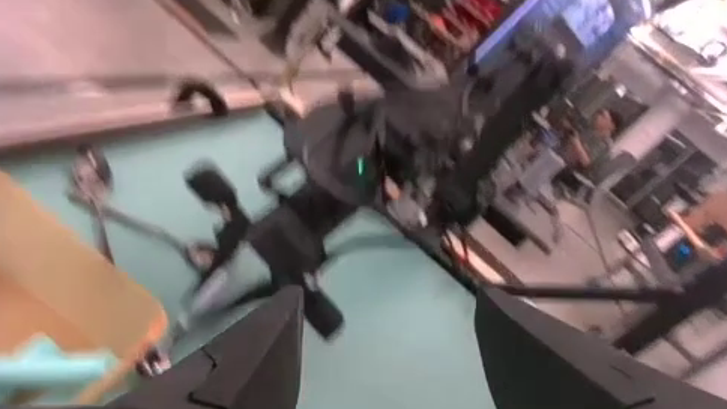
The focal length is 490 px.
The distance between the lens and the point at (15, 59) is 1.869 m.
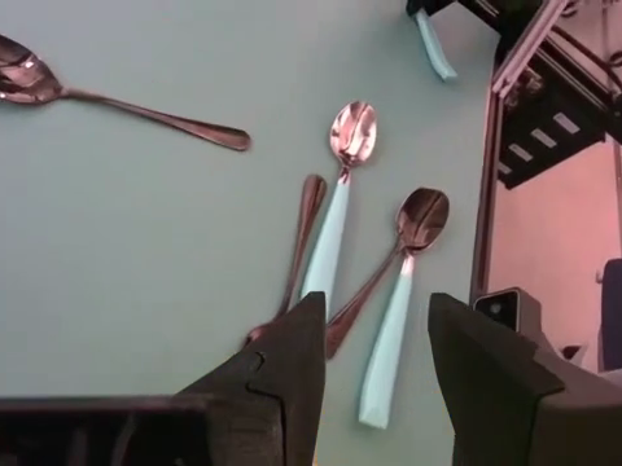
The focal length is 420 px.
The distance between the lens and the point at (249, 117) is 0.314 m.
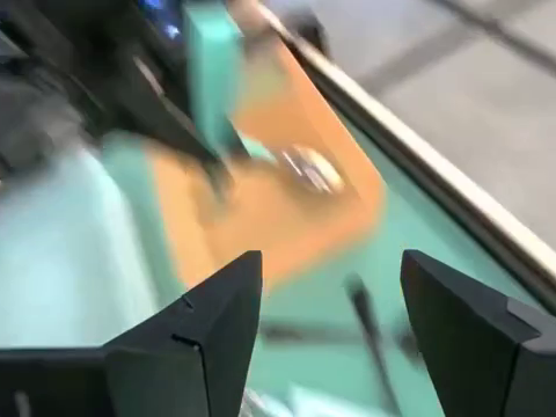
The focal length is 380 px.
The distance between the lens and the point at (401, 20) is 1.719 m.
